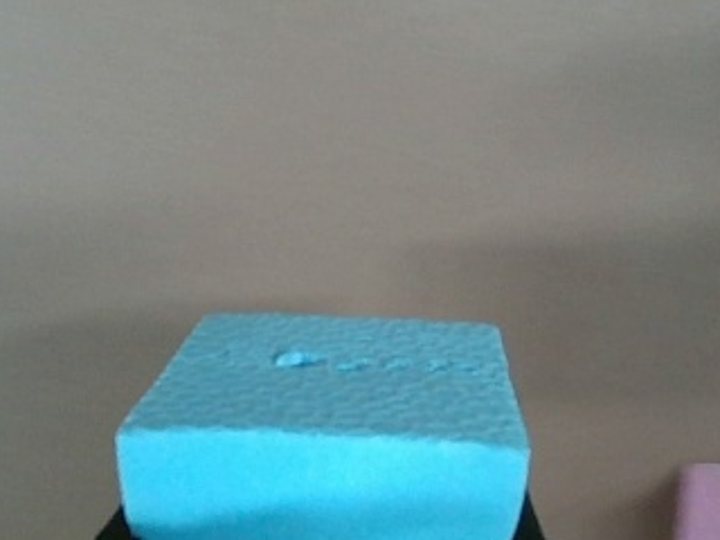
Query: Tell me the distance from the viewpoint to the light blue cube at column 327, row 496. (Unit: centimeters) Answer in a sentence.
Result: The light blue cube at column 327, row 496 lies at roughly 12.8 cm from the camera.
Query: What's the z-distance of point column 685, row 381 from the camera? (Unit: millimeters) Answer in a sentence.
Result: From the lens, point column 685, row 381 is about 298 mm away.
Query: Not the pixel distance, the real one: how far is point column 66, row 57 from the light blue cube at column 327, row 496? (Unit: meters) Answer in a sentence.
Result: As the crow flies, point column 66, row 57 to the light blue cube at column 327, row 496 is 0.190 m.
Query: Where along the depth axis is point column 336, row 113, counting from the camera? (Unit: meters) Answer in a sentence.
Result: Point column 336, row 113 has a depth from the camera of 0.273 m.
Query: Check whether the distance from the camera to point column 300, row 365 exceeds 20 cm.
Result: no
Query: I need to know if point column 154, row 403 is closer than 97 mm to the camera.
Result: no
